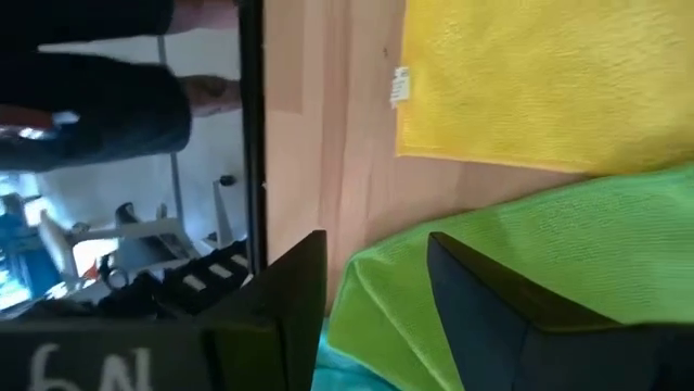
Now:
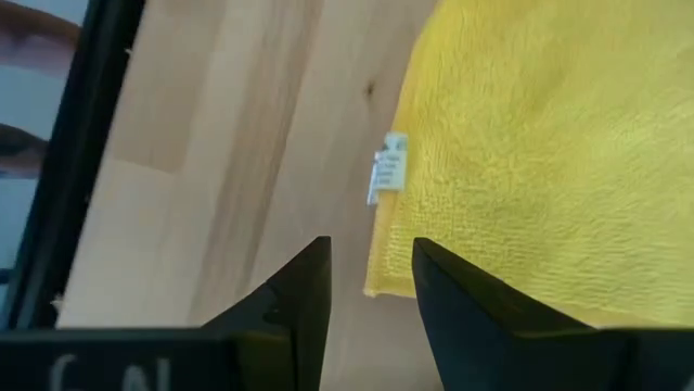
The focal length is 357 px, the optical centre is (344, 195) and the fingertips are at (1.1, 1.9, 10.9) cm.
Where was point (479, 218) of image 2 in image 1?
[452, 111]
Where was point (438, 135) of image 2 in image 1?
[426, 63]
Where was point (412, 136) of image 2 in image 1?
[411, 66]
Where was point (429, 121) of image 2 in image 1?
[420, 56]
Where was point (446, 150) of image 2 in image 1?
[430, 72]
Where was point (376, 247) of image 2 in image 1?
[398, 132]
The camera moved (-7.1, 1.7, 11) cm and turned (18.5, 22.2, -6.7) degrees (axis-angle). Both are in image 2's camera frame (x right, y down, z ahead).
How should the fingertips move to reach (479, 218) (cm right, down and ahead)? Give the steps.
Same point in image 1: (452, 111)
Lens distortion: small
Without the rotation = (452, 111) rotated by (-18.5, -22.2, 6.7) degrees = (311, 234)
Shift in x = 311 - 479 = -168 px
Pixels from centre = 311 - 344 = -33 px
Depth = (focal length × move right - pixels from centre × move ahead) / shift = (357 × (-7.1) - (-33) × 11) / (-168) = (-2534.7 - (-363)) / (-168) = -2171.7 / (-168) = 12.9 cm
Right of the camera = (x - centre x) × depth / focal length = (479 - 344) × 12.9 / 357 = 4.9 cm
Down from the camera = (y - centre y) × depth / focal length = (218 - 195) × 12.9 / 357 = 0.8 cm
Offset = (right, down, depth) - fingertips = (4.9, 0.8, 12.9) - (1.1, 1.9, 10.9) = (3.8, -1.1, 2.0) cm
Between the fingers? no
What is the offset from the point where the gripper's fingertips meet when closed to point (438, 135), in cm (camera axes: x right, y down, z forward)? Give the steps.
Same point in image 1: (426, 63)
Lens distortion: small
Without the rotation = (426, 63) rotated by (-18.5, -22.2, 6.7) degrees = (291, 188)
Shift in x = 291 - 438 = -147 px
Pixels from centre = 291 - 344 = -53 px
Depth = (focal length × move right - pixels from centre × move ahead) / shift = (357 × (-7.1) - (-53) × 11) / (-147) = (-2534.7 - (-583)) / (-147) = -1951.7 / (-147) = 13.3 cm
Right of the camera = (x - centre x) × depth / focal length = (438 - 344) × 13.3 / 357 = 3.5 cm
Down from the camera = (y - centre y) × depth / focal length = (135 - 195) × 13.3 / 357 = -2.2 cm
Offset = (right, down, depth) - fingertips = (3.5, -2.2, 13.3) - (1.1, 1.9, 10.9) = (2.4, -4.1, 2.4) cm
Between the fingers? no
